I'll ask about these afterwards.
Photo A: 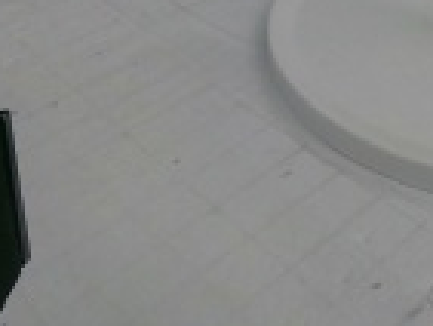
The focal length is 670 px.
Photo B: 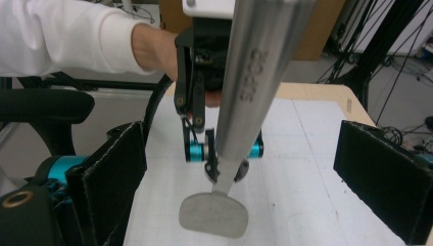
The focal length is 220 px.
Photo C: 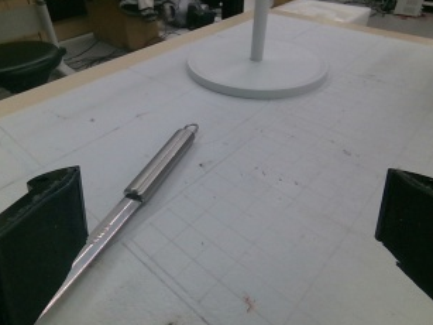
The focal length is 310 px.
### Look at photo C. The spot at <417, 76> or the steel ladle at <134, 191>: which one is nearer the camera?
steel ladle at <134, 191>

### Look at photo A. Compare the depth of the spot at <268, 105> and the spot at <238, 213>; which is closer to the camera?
spot at <238, 213>

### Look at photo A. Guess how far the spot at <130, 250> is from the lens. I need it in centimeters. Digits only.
24.0

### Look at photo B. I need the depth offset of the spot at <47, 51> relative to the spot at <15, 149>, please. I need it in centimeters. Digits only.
-91.5

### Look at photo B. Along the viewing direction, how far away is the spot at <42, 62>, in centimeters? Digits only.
34.1

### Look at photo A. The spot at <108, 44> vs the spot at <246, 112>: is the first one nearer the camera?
Nope.

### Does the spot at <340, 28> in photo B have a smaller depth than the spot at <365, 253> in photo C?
Nope.

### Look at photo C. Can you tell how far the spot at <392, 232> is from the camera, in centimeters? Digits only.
9.0

